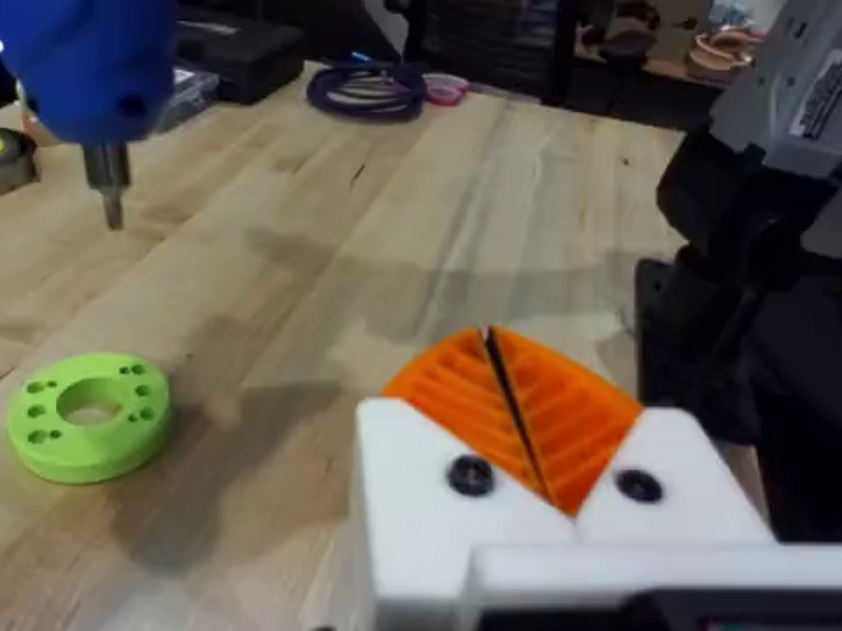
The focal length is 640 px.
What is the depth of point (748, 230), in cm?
35.9
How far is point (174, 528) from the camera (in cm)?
32.0
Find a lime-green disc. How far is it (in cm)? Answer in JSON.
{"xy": [104, 388], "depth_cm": 37.5}
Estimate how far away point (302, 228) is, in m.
0.57
